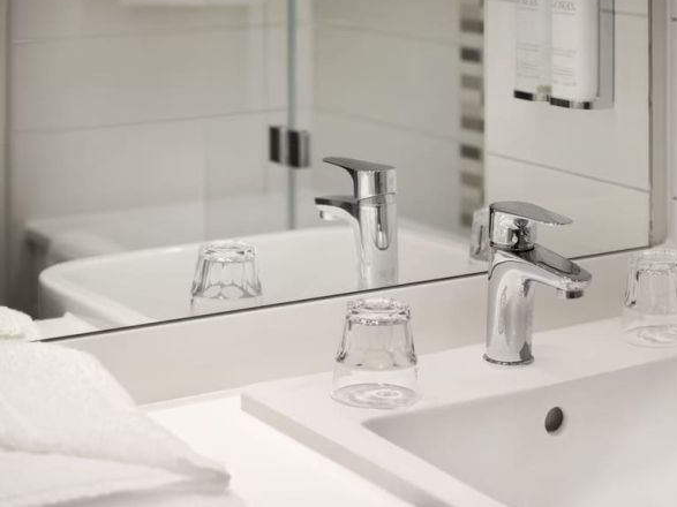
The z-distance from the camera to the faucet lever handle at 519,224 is 1.95 m.
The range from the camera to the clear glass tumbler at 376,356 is 1.89 m.
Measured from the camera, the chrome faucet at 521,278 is 1.96 m away.
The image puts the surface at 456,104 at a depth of 2.07 m.
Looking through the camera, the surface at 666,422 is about 2.06 m away.
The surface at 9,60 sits 1.82 m from the camera.
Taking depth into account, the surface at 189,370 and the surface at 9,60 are 0.34 m apart.
